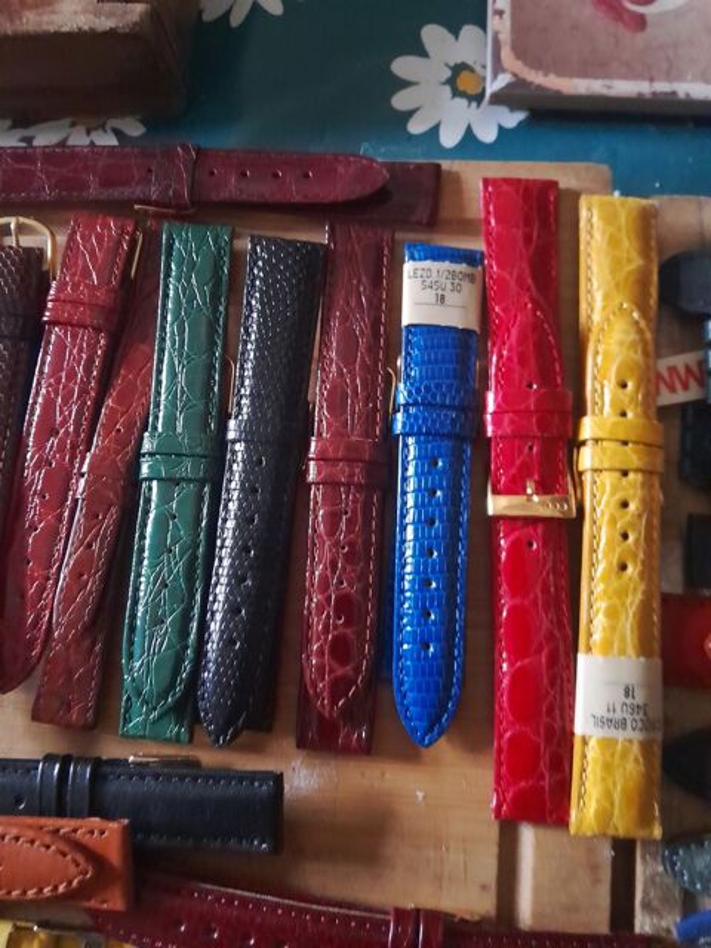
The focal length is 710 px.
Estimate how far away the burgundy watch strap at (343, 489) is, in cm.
16.2
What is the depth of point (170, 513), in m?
0.158
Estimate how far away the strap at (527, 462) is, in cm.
16.2
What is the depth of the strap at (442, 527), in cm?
16.2
